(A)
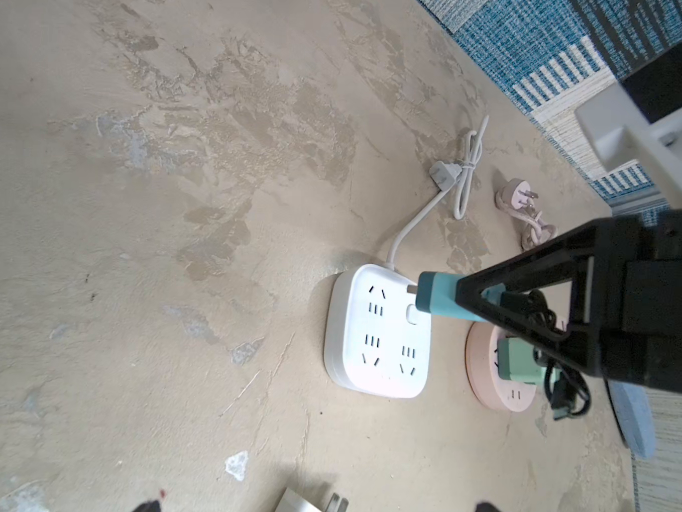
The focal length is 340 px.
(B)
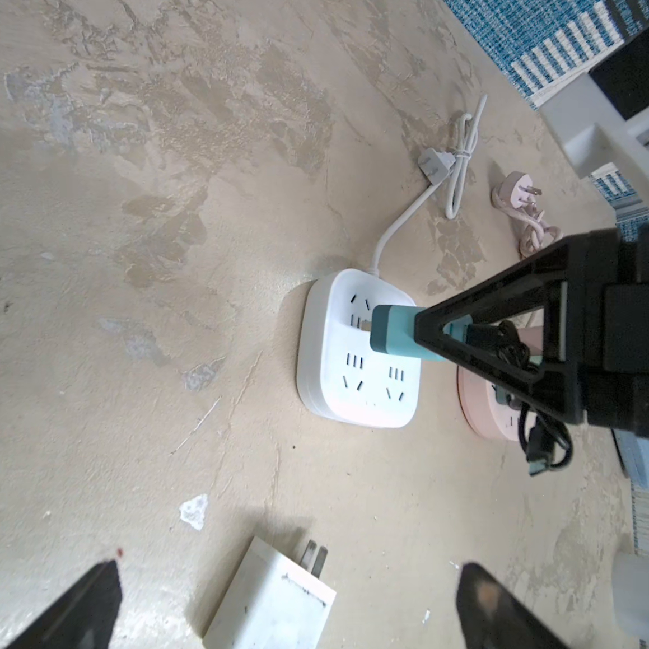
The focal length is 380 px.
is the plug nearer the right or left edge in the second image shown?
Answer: right
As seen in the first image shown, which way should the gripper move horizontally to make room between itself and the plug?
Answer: left
